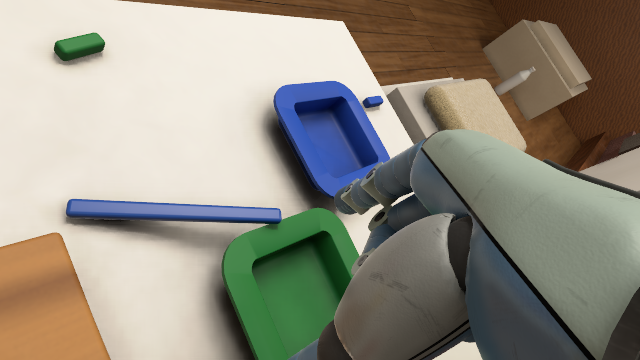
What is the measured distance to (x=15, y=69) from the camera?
0.26 meters

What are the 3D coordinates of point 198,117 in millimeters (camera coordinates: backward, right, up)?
(-329, -106, 54)

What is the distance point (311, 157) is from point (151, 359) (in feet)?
0.66

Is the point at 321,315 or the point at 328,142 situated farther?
the point at 328,142

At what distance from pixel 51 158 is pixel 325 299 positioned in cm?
22.8

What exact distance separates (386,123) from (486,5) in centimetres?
478.4

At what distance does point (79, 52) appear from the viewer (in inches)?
10.95

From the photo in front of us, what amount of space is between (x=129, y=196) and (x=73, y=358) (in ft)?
0.43

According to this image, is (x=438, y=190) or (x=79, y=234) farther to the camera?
(x=79, y=234)

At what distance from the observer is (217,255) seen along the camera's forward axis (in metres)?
0.29

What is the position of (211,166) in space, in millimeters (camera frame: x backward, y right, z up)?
(-317, -91, 11)

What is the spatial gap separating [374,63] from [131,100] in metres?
2.02

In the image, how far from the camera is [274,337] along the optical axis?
254 mm

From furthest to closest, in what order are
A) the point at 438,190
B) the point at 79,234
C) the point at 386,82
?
the point at 386,82 > the point at 79,234 > the point at 438,190

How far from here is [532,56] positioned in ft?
10.95

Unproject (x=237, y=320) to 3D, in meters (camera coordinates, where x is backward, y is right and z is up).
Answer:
(-0.275, -0.060, -0.102)

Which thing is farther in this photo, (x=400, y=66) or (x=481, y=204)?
(x=400, y=66)

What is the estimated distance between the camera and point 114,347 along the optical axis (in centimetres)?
22.3

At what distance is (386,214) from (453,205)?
6.6cm

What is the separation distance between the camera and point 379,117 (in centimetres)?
51.1

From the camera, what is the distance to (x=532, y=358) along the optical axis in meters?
0.05

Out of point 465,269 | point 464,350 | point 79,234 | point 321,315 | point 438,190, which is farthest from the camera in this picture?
point 464,350

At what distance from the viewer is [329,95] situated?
0.41 meters
